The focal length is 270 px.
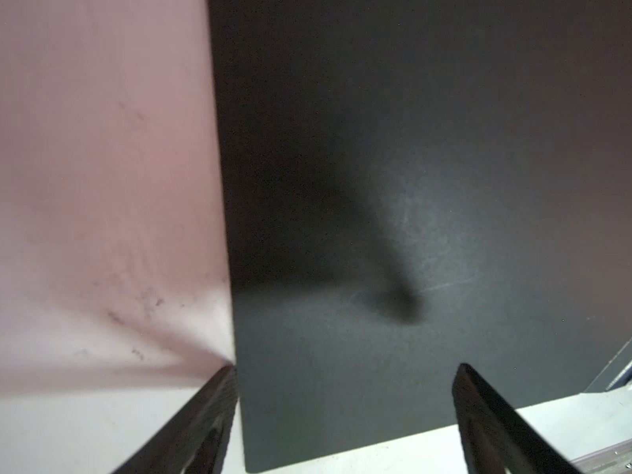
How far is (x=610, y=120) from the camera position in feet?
0.24

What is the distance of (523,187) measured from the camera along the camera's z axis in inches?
3.12

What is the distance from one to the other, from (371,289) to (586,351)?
0.16m

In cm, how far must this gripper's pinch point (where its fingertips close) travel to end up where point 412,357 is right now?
4.1

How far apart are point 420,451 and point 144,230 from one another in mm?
203

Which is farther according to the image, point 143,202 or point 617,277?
point 617,277

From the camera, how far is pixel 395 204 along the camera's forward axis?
76 millimetres

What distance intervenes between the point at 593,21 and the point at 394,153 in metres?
0.06

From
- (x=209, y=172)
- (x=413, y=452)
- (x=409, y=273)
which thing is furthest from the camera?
(x=413, y=452)

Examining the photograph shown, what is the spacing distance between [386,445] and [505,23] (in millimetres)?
189

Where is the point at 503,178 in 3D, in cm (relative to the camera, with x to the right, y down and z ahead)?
(5.9, -1.7, 7.7)

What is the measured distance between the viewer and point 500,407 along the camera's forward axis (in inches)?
2.71

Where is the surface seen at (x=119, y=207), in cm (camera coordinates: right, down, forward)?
(-4.5, -0.6, 6.6)

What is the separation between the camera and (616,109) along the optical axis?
71mm

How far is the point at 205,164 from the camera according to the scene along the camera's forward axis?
2.51 inches

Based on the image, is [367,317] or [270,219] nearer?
[270,219]

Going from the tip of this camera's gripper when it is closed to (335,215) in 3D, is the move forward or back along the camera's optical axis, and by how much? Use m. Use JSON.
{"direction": "back", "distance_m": 0.019}

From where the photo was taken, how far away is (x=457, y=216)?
8.2cm

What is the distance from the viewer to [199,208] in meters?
0.07

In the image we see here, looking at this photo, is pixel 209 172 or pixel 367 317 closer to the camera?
pixel 209 172

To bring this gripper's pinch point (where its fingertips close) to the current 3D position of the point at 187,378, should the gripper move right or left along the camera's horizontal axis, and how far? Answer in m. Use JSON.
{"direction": "left", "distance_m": 0.052}

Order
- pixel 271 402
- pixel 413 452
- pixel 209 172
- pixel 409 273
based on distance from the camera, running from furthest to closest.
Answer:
pixel 413 452 → pixel 271 402 → pixel 409 273 → pixel 209 172

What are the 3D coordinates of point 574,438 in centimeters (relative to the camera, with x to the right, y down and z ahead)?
(25.9, 18.9, 24.3)

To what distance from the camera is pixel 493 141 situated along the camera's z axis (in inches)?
2.77

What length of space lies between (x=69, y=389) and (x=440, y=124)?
0.431 ft

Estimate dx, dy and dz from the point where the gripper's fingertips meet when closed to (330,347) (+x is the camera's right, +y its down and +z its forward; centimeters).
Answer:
(-0.2, -1.0, 0.8)
